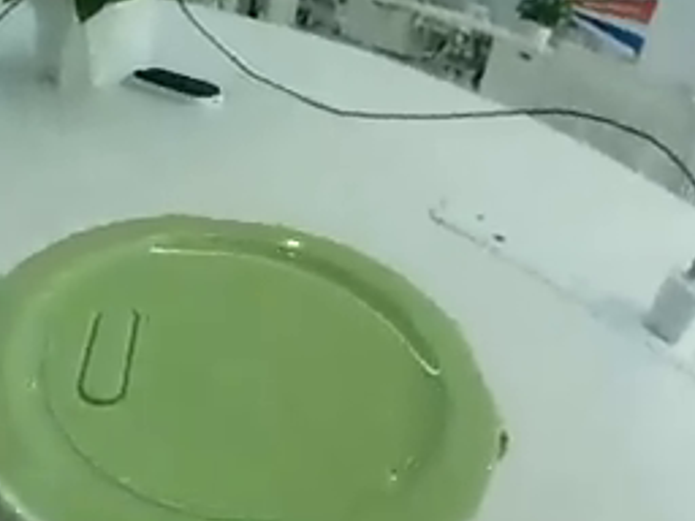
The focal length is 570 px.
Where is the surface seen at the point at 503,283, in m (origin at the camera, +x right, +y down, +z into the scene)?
(0.115, 0.014, 0.411)

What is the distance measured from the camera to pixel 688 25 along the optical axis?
12.997 ft

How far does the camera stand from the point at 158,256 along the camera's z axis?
0.190 metres

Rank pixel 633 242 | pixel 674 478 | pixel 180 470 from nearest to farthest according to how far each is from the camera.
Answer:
pixel 180 470
pixel 674 478
pixel 633 242

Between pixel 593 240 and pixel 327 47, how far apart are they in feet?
2.420

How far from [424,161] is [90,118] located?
0.339 meters

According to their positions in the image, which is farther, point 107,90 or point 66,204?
point 107,90

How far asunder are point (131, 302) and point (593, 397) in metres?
0.275

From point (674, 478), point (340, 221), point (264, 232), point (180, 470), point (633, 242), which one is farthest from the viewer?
point (633, 242)

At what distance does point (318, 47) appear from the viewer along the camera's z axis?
1079 millimetres

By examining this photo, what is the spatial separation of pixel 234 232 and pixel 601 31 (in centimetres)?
577.4

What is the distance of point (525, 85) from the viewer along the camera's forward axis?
9.139ft

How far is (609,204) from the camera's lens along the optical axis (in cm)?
67.8

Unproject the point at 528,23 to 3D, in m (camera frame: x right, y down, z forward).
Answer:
(1.268, -1.659, 3.601)

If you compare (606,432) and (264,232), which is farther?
(606,432)

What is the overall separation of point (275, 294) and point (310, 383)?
41 millimetres

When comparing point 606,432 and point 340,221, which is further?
point 340,221

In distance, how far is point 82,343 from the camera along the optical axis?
0.486 ft

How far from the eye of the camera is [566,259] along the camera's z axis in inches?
18.95

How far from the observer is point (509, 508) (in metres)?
0.232

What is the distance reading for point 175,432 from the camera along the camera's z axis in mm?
133

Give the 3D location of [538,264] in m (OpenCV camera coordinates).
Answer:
(0.157, -0.001, 0.455)

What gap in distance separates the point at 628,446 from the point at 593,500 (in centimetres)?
6.0
